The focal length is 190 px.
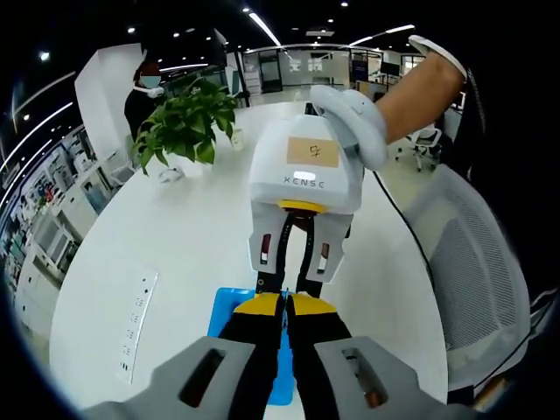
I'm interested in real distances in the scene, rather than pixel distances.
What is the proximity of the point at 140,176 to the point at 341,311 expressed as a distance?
1035mm

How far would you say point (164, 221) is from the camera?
1.512ft

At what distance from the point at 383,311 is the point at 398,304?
1.26 inches

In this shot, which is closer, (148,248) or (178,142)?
(148,248)

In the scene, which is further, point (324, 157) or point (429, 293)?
point (429, 293)

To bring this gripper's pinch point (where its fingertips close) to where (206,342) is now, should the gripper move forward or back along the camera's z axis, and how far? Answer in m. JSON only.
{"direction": "back", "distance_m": 0.065}

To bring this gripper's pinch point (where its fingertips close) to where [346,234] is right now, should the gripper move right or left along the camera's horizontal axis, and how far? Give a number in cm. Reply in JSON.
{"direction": "right", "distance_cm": 4.8}

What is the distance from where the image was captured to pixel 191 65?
379.9 centimetres

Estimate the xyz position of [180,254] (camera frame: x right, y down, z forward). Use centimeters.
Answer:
(-23.9, 9.9, 37.2)

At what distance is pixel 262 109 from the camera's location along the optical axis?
1329 mm

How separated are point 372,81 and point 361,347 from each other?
20.029ft

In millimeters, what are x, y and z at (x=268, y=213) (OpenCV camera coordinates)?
(-13, 2, 152)

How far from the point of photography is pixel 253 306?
0.09 metres

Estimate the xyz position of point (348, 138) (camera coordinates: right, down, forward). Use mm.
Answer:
(35, -39, 90)

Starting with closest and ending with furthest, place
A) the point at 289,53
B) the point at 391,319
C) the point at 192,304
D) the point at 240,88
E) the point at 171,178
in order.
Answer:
the point at 391,319
the point at 192,304
the point at 171,178
the point at 240,88
the point at 289,53

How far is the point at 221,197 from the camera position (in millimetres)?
511

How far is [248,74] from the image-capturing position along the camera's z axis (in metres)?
4.90

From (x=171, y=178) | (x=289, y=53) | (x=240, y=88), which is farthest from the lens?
(x=289, y=53)

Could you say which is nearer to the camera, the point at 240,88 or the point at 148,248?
the point at 148,248

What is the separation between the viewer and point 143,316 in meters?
0.25

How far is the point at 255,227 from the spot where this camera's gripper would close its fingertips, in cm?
6.8

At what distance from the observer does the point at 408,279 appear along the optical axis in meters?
0.27

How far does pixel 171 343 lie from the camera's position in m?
0.22

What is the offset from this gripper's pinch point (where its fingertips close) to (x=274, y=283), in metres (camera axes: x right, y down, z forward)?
(-0.012, 0.005, 0.039)

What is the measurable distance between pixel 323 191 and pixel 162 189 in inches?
27.98

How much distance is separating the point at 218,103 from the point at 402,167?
2139 millimetres

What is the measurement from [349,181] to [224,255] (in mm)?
337
